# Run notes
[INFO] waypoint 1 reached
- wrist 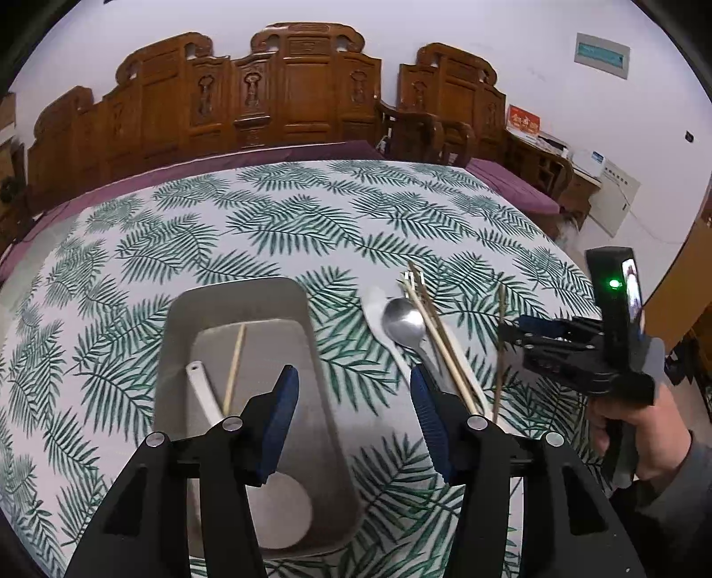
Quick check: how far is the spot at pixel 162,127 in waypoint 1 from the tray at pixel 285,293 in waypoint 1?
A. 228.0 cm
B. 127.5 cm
B
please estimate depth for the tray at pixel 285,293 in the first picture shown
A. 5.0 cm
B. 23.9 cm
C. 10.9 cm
B
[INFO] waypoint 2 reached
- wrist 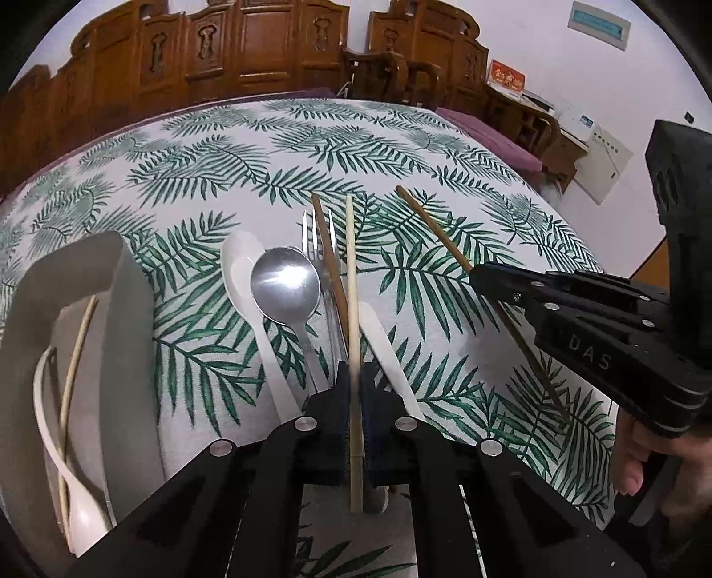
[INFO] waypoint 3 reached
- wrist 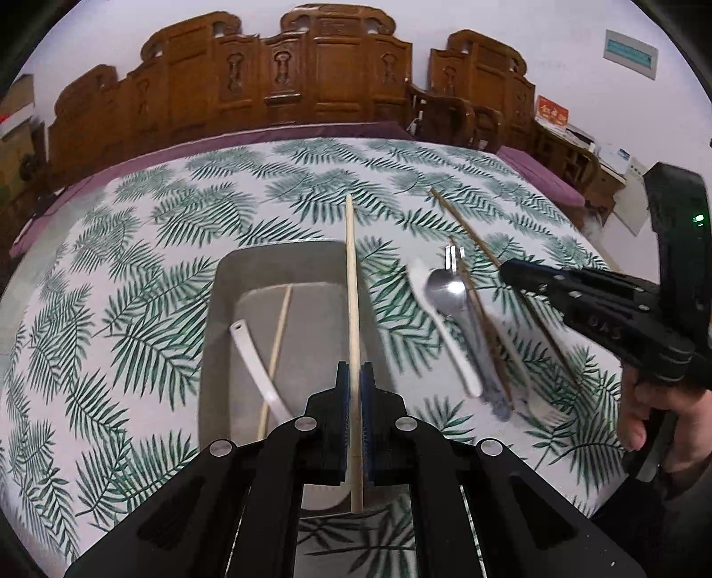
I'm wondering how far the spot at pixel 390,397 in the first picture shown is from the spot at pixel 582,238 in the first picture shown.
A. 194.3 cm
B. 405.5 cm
A
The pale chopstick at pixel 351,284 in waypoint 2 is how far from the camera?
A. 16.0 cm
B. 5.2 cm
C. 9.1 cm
A
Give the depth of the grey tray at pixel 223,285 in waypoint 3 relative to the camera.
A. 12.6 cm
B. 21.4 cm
B
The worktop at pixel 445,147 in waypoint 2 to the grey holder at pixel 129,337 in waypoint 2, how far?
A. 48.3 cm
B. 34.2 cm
A
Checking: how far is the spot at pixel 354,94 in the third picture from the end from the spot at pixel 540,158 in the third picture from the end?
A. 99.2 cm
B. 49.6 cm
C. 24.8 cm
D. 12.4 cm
A
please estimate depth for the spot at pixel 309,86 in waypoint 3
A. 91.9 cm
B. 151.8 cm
A
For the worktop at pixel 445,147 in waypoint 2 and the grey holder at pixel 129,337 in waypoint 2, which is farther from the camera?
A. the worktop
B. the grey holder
A
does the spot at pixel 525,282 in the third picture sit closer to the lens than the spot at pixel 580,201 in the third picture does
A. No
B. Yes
B
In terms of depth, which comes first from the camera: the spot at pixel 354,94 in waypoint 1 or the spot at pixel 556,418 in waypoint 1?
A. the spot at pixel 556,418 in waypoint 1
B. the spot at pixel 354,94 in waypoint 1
A
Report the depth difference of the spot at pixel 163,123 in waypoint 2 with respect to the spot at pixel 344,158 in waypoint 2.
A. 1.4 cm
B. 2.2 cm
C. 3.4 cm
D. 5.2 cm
D
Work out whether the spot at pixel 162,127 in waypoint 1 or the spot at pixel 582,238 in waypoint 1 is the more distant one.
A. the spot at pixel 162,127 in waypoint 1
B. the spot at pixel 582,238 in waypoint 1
B
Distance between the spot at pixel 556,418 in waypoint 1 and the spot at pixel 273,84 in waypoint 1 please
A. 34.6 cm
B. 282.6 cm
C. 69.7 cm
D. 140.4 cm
D
